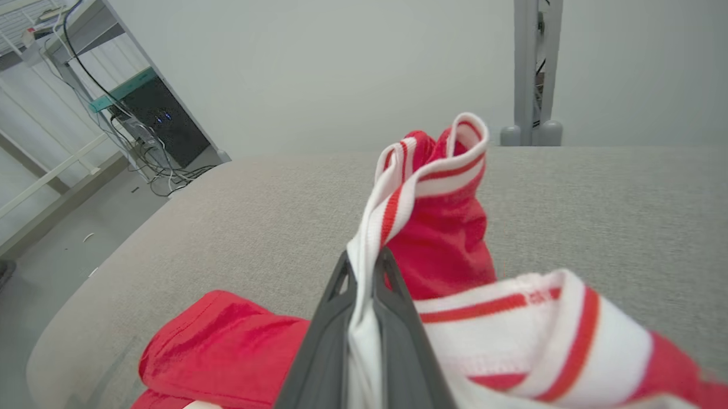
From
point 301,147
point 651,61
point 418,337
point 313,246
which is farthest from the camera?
point 301,147

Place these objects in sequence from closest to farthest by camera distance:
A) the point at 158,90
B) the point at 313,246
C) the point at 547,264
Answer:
the point at 547,264 → the point at 313,246 → the point at 158,90

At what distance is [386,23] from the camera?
549 mm

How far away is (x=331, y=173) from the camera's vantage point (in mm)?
441

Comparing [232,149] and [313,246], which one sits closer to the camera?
[313,246]

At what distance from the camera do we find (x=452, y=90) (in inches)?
23.26

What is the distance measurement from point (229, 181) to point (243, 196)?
3.75 inches

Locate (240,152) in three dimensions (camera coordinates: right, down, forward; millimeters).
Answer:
(-437, -182, 1020)

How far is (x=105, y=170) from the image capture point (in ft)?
6.350

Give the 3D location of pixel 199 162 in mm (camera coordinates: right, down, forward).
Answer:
(-896, -226, 1558)

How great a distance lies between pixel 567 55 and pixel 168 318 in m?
0.693

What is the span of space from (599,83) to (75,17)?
1315 millimetres

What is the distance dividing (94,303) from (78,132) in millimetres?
2238

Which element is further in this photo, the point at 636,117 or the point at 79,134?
the point at 79,134

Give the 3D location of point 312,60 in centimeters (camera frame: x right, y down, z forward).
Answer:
(-11.8, -33.0, 66.4)

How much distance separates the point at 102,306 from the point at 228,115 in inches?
26.70

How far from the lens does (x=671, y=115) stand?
18.44 inches

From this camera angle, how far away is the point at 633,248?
0.699 feet

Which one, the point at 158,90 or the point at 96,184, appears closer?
the point at 158,90

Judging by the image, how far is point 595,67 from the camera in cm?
47.3

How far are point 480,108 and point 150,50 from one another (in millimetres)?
942

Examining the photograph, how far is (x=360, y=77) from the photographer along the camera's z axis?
2.125 feet

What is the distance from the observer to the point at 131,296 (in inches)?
14.74
